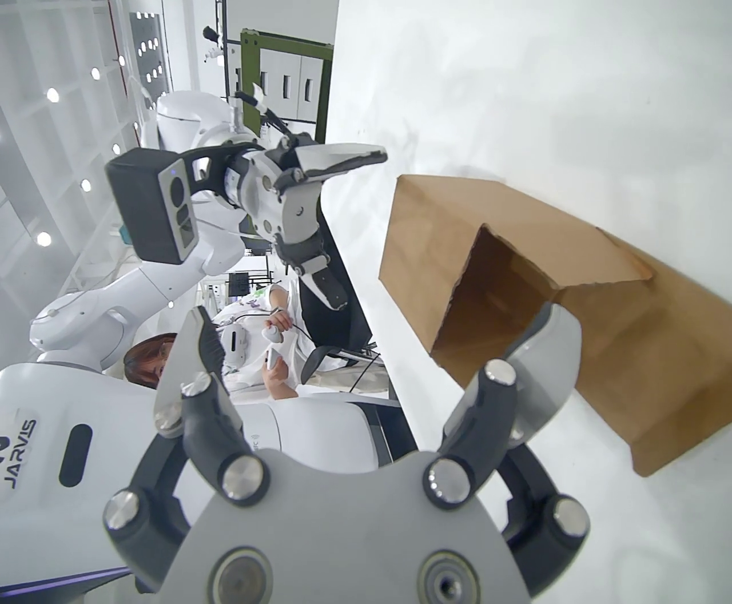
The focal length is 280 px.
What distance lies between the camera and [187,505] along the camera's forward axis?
0.332 meters

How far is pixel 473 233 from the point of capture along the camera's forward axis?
4.71 inches

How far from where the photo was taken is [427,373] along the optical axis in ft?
1.031

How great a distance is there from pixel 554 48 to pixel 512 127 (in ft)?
0.151

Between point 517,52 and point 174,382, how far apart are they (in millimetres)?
256

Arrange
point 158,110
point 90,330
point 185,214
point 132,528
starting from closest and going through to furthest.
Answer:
point 132,528
point 185,214
point 158,110
point 90,330

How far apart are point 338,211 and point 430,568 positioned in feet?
1.845

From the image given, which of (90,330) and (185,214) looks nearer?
(185,214)

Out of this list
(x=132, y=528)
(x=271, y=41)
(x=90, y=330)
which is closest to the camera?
(x=132, y=528)

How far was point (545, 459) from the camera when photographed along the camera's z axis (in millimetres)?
176

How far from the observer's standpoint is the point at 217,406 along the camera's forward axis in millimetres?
73

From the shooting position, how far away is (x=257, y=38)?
0.710 m

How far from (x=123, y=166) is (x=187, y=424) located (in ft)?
0.487

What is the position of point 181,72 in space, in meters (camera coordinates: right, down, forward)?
(-3.514, -4.183, 5.031)

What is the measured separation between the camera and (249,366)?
938 mm

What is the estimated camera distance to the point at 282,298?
1.015 meters

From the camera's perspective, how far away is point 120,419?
0.333 meters

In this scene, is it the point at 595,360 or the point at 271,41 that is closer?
the point at 595,360

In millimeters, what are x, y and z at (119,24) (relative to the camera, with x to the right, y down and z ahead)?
(-4527, -4894, 4481)

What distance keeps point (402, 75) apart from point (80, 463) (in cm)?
57.0

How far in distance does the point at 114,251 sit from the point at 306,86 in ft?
18.657

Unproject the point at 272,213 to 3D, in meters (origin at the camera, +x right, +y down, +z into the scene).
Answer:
(-0.073, -0.061, 0.226)

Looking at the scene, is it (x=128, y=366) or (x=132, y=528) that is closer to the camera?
(x=132, y=528)
